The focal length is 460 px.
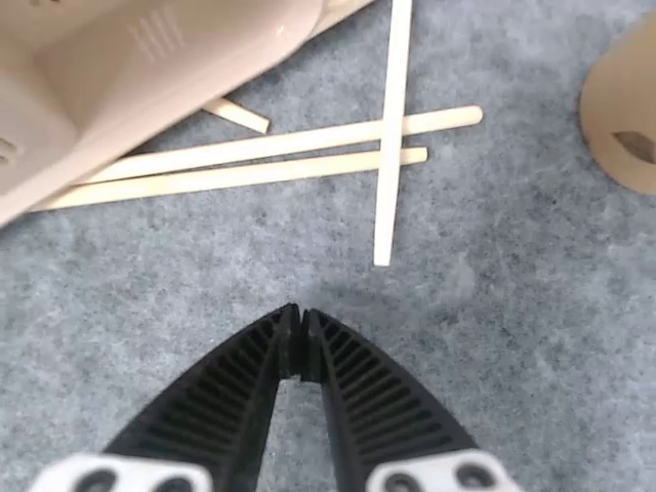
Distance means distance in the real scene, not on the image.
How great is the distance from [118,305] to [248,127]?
64 millimetres

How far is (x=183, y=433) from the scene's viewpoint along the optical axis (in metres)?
0.08

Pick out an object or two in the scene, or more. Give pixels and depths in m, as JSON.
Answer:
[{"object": "tipped basket", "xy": [134, 62], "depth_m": 0.129}]

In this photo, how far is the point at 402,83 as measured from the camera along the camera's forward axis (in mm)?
136

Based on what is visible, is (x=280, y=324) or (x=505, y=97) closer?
(x=280, y=324)

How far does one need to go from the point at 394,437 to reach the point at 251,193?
0.273 ft

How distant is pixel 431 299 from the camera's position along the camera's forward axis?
140 mm

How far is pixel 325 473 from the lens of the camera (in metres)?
0.13

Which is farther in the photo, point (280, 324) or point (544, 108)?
point (544, 108)

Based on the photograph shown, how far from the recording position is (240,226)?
0.14 meters

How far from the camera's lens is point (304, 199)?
14.0 cm

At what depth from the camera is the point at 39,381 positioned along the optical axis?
0.427ft

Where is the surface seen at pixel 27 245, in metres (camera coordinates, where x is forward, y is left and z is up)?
(0.133, 0.089, 0.000)

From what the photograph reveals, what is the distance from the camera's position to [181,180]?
0.14 meters

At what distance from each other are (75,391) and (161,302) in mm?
34

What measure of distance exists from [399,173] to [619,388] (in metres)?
0.09

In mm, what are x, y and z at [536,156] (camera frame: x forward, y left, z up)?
(146, -62, 28)
